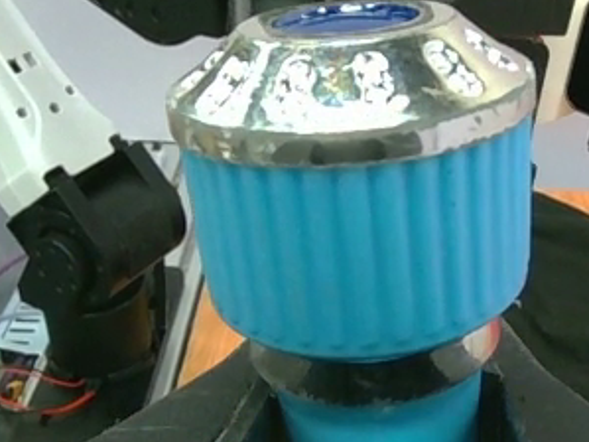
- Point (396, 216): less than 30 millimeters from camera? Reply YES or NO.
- NO
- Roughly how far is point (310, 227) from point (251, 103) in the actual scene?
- about 12 millimeters
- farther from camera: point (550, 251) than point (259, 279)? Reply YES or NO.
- YES
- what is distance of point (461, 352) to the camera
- about 85 millimeters
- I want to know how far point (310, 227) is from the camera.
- about 75 millimeters
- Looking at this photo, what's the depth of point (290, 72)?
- about 77 millimeters
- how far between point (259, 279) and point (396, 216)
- about 15 millimeters
